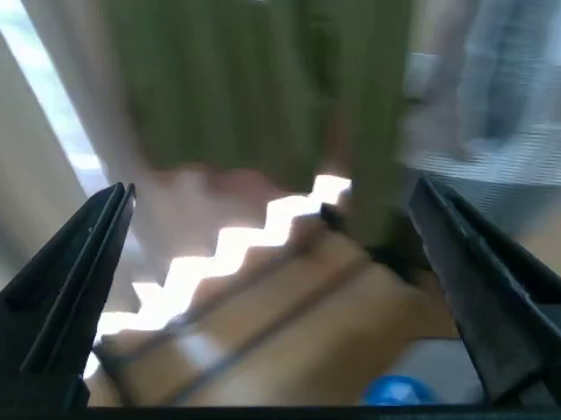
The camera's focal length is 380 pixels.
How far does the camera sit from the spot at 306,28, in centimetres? 50.5 centimeters
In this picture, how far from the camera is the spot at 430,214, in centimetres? 15.5 centimeters
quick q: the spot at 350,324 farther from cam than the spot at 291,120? Yes
